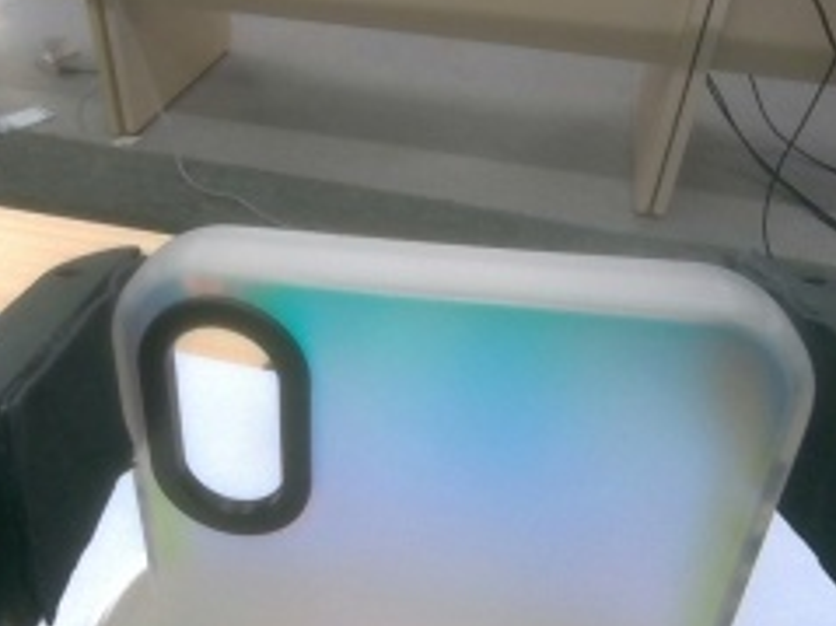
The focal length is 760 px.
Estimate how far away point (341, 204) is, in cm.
157.2
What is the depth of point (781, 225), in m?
1.56
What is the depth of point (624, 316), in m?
0.07
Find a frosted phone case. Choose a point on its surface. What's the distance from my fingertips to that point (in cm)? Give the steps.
Where the fingertips would meet: pixel (417, 283), depth: about 11.2 cm
Frosted phone case: pixel (543, 407), depth: about 7.8 cm
Ahead = object depth - fingertip depth = 7.8 - 11.2 = -3.4 cm
Right of the fingertips: about 1.0 cm
Down from the fingertips: about 1.1 cm
Total distance = sqrt(ahead^2 + right^2 + down^2) = sqrt((-3.4)^2 + 1.0^2 + 1.1^2) = 3.7 cm
